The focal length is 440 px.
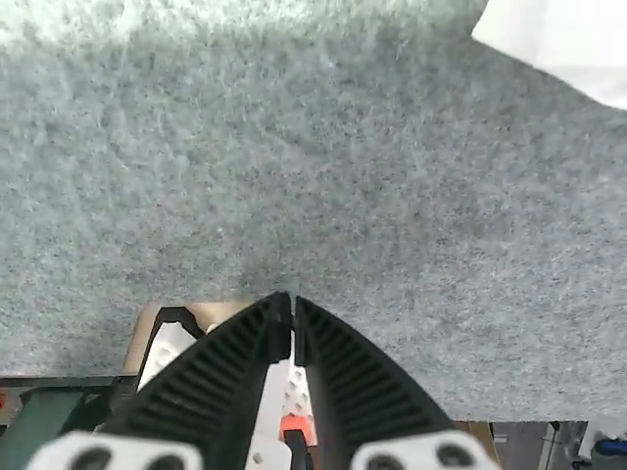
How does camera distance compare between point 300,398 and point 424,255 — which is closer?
point 424,255

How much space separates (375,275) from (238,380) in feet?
0.400

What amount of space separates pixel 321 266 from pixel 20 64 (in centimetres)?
14.8

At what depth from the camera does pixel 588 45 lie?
0.426ft

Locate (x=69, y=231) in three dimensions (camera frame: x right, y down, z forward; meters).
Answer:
(-0.120, -0.002, 0.210)

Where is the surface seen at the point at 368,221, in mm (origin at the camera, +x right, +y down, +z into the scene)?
(20, -6, 195)

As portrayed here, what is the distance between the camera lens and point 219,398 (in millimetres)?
91

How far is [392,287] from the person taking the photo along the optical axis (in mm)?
213

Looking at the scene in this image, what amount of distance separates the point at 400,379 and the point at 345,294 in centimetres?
12.1

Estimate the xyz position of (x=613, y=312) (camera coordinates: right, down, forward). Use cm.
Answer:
(13.9, 3.7, 21.2)

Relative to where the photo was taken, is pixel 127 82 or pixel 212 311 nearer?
pixel 127 82

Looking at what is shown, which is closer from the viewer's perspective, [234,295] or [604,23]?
[604,23]

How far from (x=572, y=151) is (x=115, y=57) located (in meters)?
0.179

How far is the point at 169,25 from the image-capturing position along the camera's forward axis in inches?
6.28

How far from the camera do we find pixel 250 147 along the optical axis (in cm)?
18.1

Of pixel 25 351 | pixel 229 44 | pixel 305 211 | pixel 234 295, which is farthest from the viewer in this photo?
pixel 25 351

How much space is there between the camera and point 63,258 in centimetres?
21.9

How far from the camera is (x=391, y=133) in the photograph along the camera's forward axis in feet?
0.570

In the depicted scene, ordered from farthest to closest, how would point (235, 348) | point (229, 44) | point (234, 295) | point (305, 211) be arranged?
point (234, 295) > point (305, 211) > point (229, 44) > point (235, 348)

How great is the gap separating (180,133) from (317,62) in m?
0.063

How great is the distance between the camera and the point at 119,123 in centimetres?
18.0

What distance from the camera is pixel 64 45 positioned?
0.544 feet

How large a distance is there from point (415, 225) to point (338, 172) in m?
0.042
